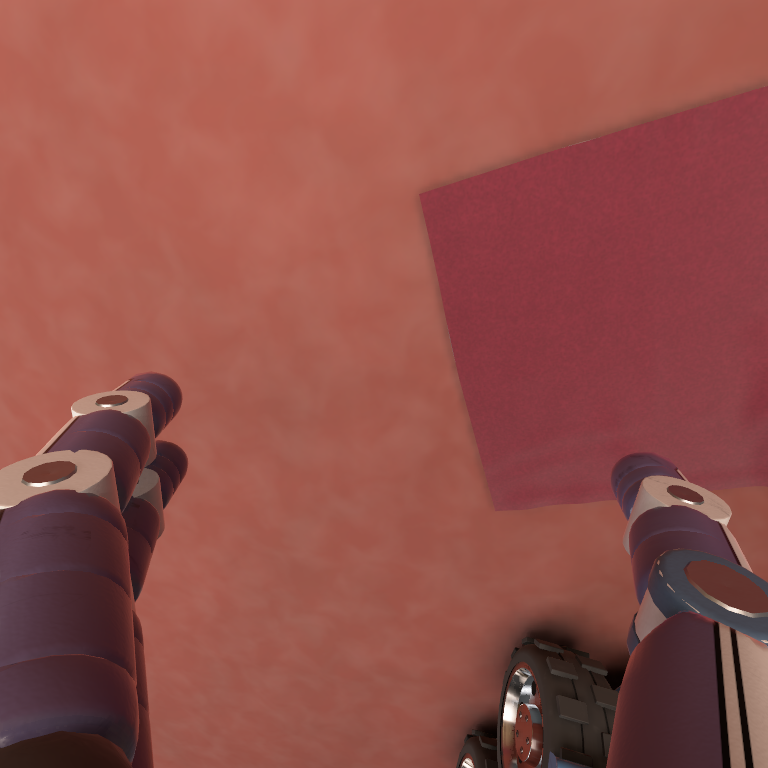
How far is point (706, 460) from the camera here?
1.138 ft

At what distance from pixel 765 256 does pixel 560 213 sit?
14.3 centimetres

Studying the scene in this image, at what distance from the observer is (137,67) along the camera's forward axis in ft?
0.981

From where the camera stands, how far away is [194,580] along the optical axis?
20.68 inches

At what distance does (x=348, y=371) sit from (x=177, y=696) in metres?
0.652

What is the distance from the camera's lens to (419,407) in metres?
0.374

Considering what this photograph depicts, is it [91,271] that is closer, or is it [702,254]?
[702,254]

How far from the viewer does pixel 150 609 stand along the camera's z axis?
56.6cm

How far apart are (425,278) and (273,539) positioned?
1.128 feet

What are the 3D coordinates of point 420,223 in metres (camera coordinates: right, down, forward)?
(0.028, -0.123, 0.311)

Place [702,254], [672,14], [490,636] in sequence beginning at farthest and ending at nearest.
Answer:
[490,636]
[702,254]
[672,14]

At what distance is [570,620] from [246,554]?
37.9 centimetres

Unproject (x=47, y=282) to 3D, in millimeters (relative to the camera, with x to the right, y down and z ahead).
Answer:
(-318, -96, 383)

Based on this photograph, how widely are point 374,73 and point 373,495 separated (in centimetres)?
36.0

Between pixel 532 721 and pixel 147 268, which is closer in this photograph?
pixel 147 268

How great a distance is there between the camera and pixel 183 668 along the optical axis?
61.2cm

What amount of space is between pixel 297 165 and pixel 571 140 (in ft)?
0.642

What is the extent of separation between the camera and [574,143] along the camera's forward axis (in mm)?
276

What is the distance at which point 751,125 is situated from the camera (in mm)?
254

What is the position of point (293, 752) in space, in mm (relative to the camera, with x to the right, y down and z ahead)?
(-147, 600, 661)

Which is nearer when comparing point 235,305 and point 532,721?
point 235,305

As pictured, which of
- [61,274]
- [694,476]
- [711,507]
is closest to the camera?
[711,507]

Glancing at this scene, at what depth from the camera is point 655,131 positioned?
0.262 meters
